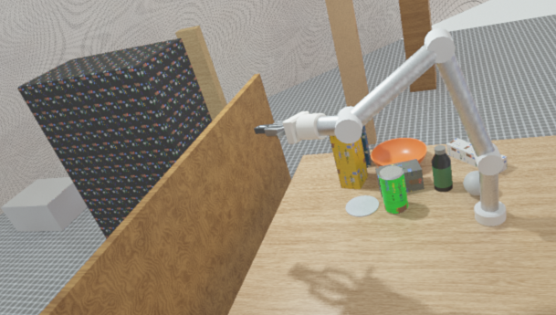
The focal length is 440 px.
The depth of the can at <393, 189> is 1.16 m.
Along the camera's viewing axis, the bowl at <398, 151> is 1.46 m out.
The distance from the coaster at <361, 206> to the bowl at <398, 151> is 0.30 m.
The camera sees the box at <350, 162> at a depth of 1.32 m.
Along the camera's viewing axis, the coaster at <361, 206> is 1.27 m out.
